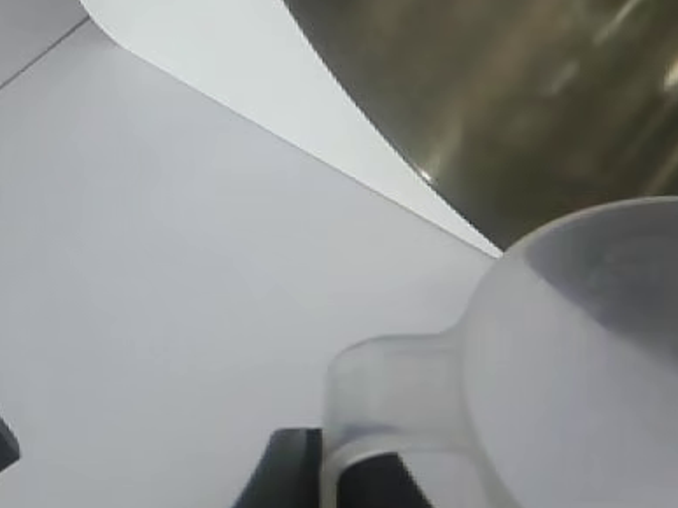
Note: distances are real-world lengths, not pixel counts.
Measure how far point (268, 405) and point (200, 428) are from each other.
1.4 inches
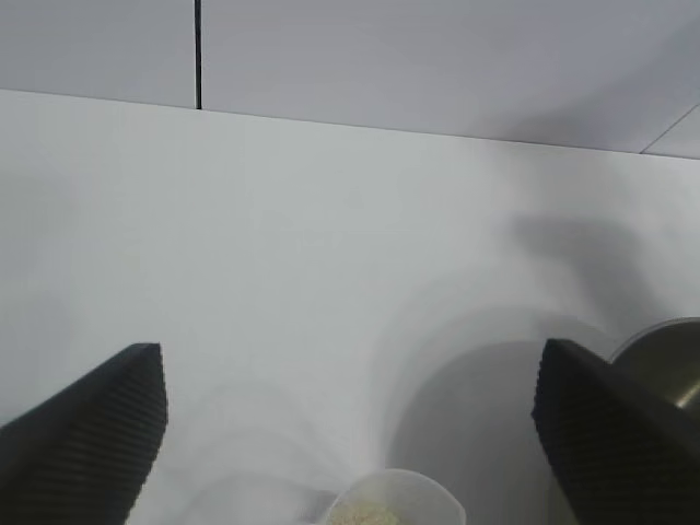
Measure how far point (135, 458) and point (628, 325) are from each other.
16.5 inches
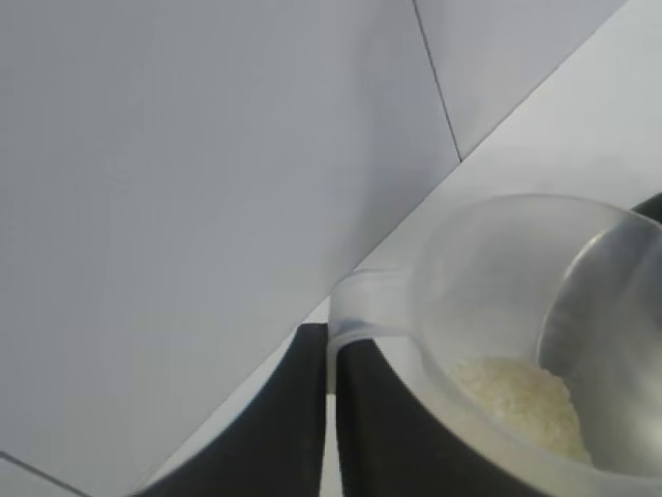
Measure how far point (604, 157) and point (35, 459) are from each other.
17.7 inches
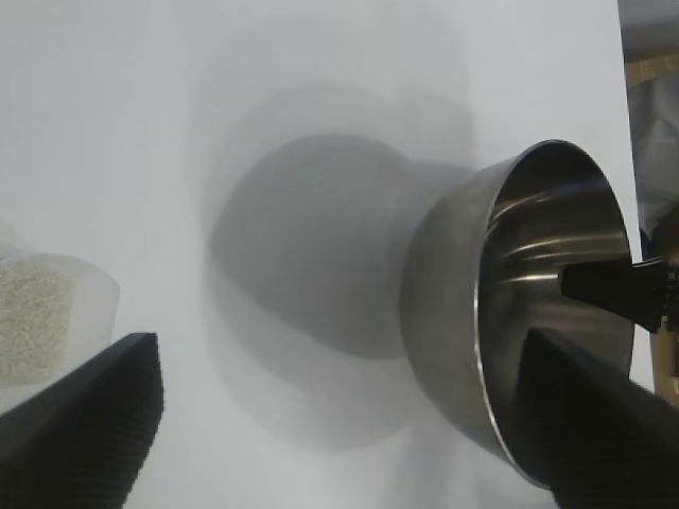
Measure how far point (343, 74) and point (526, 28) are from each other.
8.2 inches
